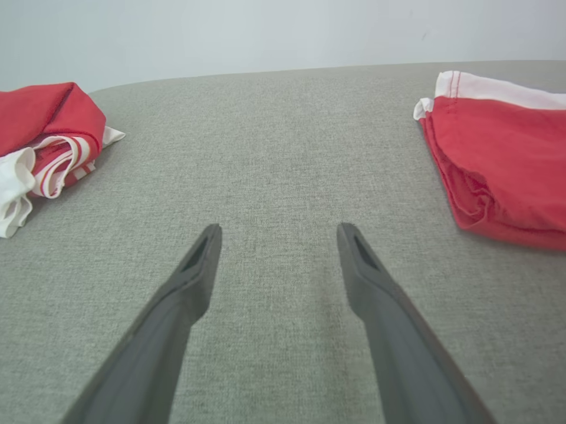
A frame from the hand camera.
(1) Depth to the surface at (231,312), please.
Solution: 5.8 inches.
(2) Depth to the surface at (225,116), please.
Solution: 11.1 inches.
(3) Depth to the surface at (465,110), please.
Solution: 8.5 inches.
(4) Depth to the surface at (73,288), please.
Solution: 6.3 inches.
